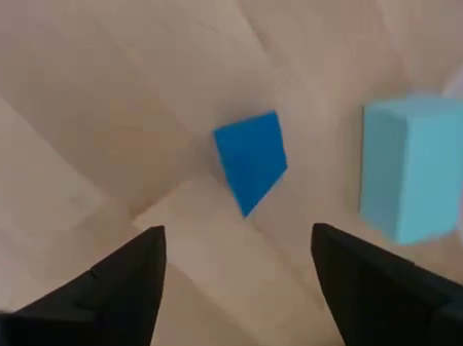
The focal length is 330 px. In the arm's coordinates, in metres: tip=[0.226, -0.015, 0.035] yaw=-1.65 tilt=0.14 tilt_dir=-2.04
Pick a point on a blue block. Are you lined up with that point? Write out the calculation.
Blue block: pixel (248, 139)
Spot straight below the gripper: (216, 178)
Offset right in the picture ≈ 0.014 m
Offset up in the picture ≈ 0.019 m
Picture right, in the arm's axes = (cos(yaw), sin(yaw)) = (cos(-1.65), sin(-1.65)) = (-0.079, -0.997)
Picture up, in the arm's axes = (-sin(yaw), cos(yaw)) = (0.997, -0.079)
Move = offset right × picture right + offset up × picture up = 0.014 × (-0.079, -0.997) + 0.019 × (0.997, -0.079) = (0.018, -0.015) m
Goal = tip + move = (0.226, -0.015) + (0.018, -0.015) = (0.244, -0.030) m
Length of the move = √(0.018² + (-0.015)²) = 0.023 m
Lined up (within 0.02 m)? 0.023 ≥ 0.02, so no
